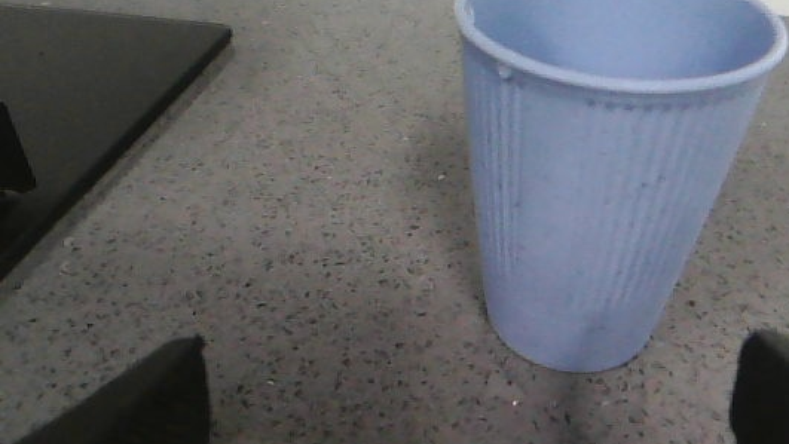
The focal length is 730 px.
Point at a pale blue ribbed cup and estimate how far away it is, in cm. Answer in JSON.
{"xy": [632, 146], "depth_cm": 15.7}
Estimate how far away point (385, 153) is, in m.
0.321
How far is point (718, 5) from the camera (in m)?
0.189
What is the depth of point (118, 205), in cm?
28.1
